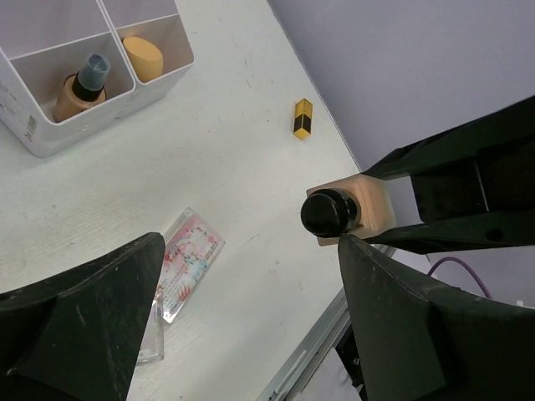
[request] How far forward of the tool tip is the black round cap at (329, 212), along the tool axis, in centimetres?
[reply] 0.7
